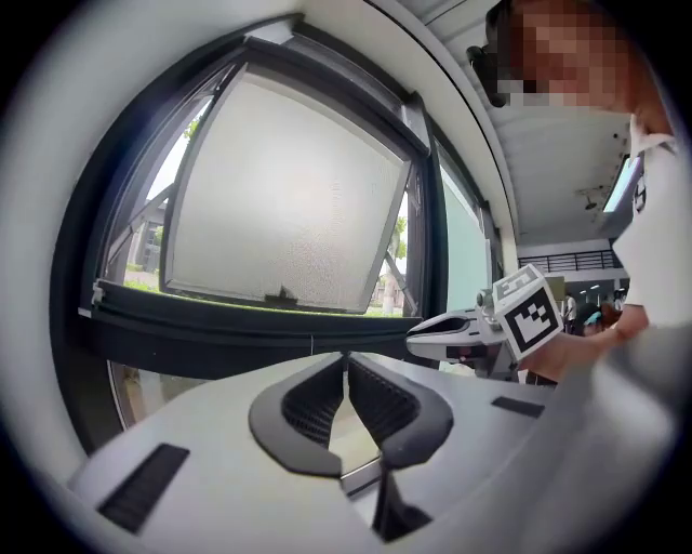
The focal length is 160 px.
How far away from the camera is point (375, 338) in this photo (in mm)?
387

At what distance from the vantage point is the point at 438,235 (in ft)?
1.84

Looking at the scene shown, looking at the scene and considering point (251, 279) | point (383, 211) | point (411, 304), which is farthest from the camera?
point (383, 211)

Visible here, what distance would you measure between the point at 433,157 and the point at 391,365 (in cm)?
88.9

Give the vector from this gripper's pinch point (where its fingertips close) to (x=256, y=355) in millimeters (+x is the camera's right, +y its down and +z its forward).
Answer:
(-154, 82, 129)

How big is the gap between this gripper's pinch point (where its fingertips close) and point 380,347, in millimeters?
329

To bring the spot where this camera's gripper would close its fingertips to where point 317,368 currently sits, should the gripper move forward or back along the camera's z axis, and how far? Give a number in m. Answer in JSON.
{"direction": "back", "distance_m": 0.026}

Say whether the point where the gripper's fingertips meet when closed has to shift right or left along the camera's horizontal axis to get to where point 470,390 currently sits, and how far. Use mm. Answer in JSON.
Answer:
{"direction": "right", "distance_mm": 45}

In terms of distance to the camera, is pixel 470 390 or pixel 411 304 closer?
pixel 470 390

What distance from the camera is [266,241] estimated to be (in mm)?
510

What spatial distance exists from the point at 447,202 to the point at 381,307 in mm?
839

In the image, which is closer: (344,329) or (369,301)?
(344,329)

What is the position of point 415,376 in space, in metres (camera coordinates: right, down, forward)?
(0.035, 0.050, 0.069)

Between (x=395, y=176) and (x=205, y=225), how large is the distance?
799 millimetres

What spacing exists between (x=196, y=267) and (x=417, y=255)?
0.79 metres

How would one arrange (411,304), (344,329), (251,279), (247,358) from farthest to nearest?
1. (411,304)
2. (251,279)
3. (344,329)
4. (247,358)

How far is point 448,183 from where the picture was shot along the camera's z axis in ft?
3.29

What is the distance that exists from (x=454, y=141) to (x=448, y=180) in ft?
1.57

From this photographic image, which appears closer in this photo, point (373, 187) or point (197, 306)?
point (197, 306)

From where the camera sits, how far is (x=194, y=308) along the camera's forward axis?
19.1 centimetres

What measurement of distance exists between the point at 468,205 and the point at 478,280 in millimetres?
817

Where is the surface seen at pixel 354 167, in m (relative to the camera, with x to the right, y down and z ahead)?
(0.041, -0.434, 0.585)

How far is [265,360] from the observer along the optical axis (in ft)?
0.81

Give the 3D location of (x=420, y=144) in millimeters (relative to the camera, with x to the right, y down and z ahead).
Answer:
(338, -579, 570)

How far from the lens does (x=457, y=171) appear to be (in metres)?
1.26

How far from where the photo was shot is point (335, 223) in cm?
61.8

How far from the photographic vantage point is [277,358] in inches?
10.18
